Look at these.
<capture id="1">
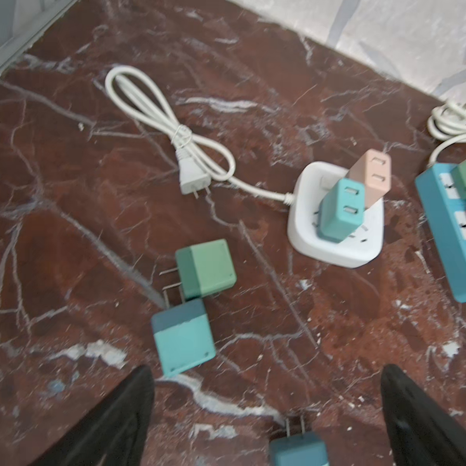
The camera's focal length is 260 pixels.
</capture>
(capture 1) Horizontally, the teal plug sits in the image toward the right.
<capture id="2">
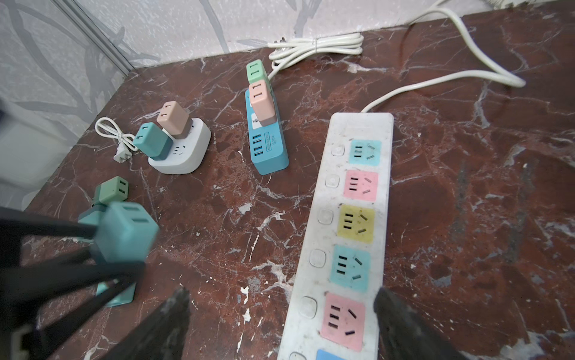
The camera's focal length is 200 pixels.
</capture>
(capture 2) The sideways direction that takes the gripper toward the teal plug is left.
